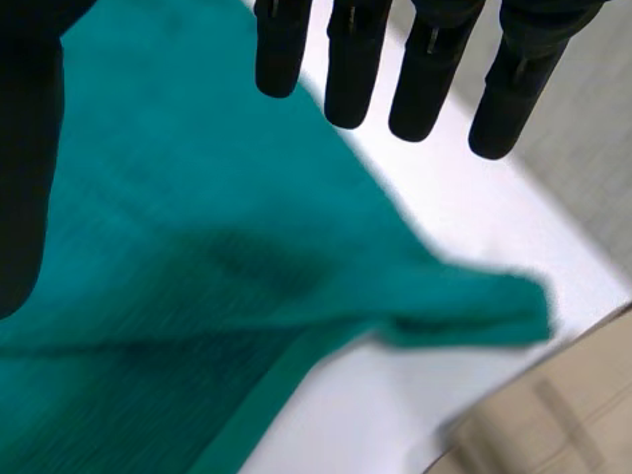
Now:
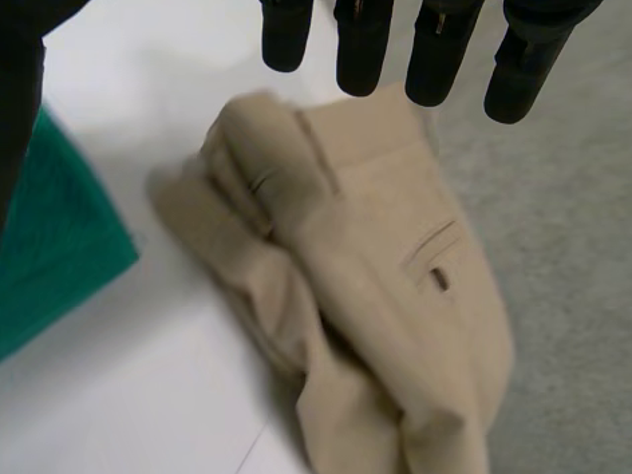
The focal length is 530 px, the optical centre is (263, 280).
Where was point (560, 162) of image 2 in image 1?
out of view
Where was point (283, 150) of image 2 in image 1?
[537, 447]
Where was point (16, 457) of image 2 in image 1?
out of view
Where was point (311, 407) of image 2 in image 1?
out of view
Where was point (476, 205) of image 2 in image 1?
out of view
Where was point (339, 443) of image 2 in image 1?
out of view
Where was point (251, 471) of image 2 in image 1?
out of view
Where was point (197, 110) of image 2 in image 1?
[436, 373]
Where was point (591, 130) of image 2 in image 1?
out of view
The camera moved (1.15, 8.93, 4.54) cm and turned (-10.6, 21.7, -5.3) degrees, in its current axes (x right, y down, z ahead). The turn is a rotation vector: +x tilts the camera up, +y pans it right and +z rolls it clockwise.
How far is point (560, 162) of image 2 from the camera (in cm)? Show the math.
Match in image 1: out of view, so can't triangulate
Depth by eye ≈ 54.1 cm
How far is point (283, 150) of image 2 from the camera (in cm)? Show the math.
Match in image 1: (537, 447)
Lens distortion: small
With the camera's turn undone = (537, 447) rotated by (10.6, -21.7, 5.3) degrees = (300, 344)
Shift in y = 344 - 150 = 194 px
Pixels from centre = 344 - 280 = 64 px
Depth = (focal length · move down - pixels from centre · move ahead) / shift = (530 · 8.93 - 64 · 4.54) / 194 = (4732.9 - 290.56) / 194 = 4442.34 / 194 = 22.9 cm
